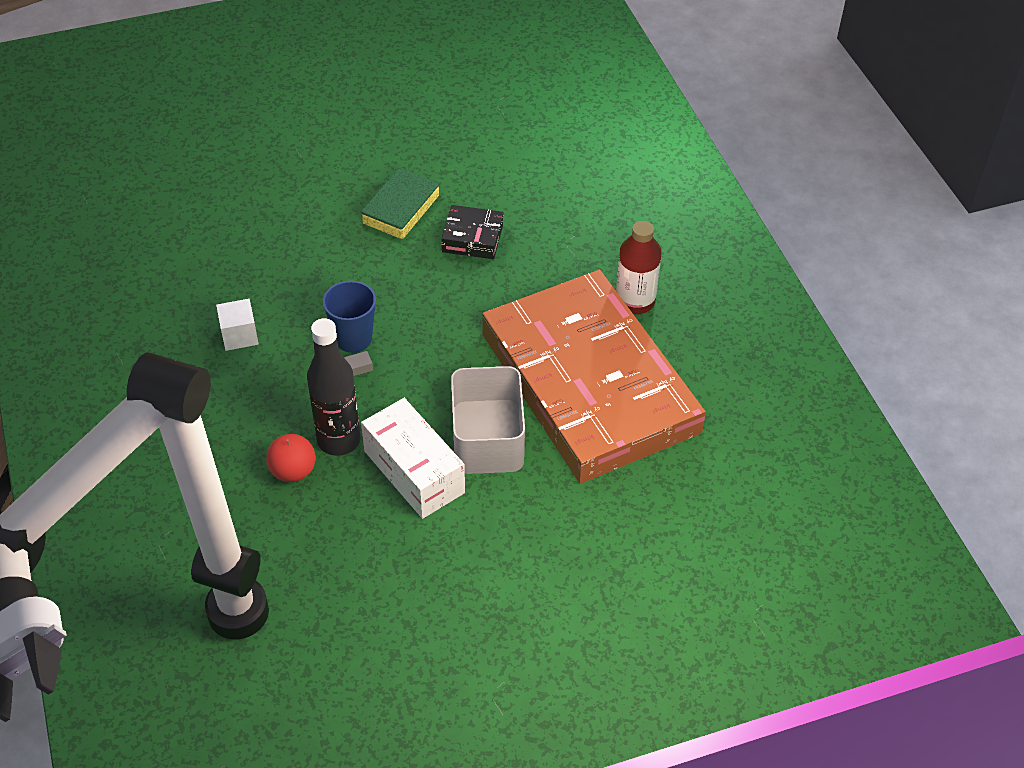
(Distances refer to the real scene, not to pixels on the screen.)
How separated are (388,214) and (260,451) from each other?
0.460 m

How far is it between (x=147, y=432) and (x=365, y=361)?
64.3 centimetres

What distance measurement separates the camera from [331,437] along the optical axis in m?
1.963

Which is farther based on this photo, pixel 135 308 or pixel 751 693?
pixel 135 308

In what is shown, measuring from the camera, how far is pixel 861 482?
77.75 inches

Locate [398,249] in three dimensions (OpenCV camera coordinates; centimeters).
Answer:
(-17.4, -20.6, 224.2)

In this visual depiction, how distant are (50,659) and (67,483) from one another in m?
0.182

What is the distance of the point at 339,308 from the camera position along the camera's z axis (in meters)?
2.108

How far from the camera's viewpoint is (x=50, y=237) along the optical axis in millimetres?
2252

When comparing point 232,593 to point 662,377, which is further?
point 662,377

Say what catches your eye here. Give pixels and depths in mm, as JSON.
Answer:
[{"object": "sponge", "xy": [400, 203], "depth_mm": 2267}, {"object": "bin", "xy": [488, 419], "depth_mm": 2033}]

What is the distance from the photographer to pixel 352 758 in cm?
171.9

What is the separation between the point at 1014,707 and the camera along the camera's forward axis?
1680mm

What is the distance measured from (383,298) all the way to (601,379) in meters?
0.373

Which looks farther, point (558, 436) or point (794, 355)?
point (794, 355)

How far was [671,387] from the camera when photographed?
6.598 ft

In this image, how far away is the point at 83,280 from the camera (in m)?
2.196

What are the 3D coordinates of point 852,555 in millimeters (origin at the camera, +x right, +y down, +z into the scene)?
(442, 223, 1902)
